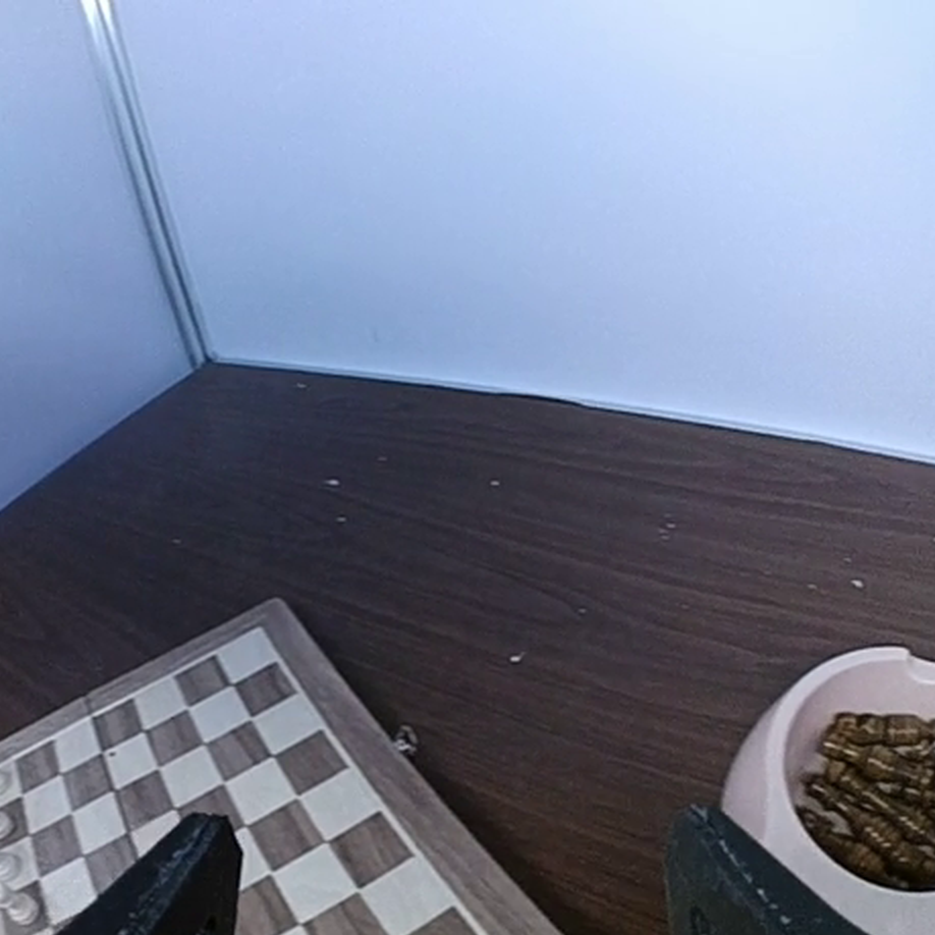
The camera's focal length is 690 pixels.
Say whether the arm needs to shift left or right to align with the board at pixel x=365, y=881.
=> Left
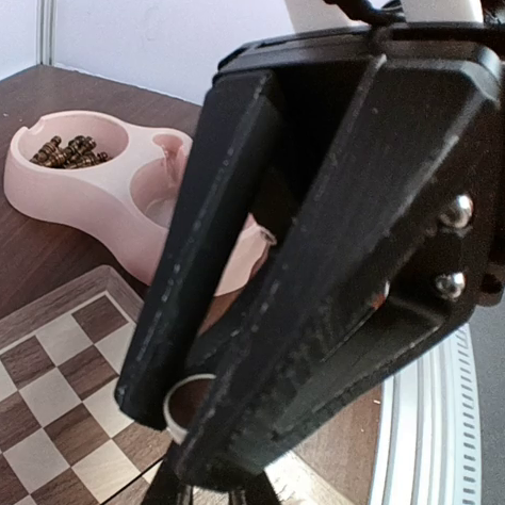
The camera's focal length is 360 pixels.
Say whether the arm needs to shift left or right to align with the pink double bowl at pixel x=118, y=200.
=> Left
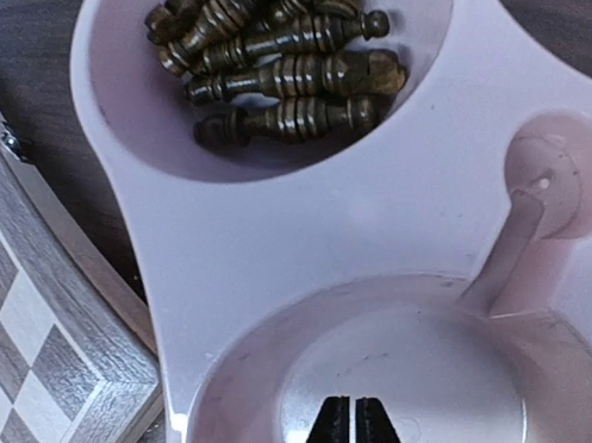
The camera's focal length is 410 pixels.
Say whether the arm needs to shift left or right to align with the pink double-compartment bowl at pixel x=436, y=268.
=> Right
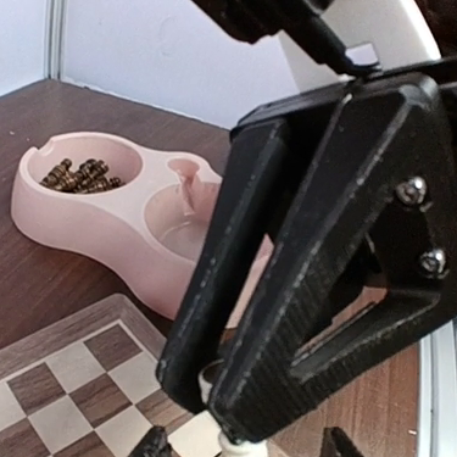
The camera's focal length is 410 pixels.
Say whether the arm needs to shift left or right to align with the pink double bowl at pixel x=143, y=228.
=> Left
